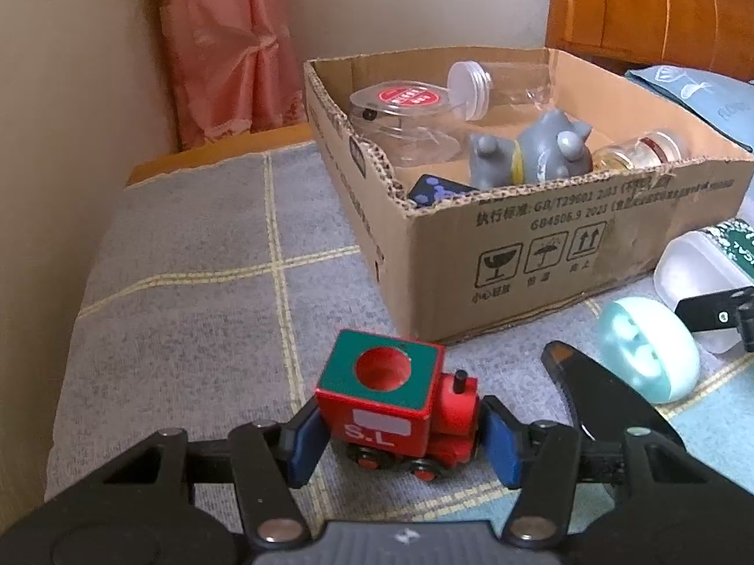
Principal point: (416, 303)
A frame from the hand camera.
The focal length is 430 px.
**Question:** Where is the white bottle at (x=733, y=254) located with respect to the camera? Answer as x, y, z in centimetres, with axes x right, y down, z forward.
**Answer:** (17.9, -2.7, 18.4)

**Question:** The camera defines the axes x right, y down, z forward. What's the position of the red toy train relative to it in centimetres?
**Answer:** (-0.5, 2.6, 11.5)

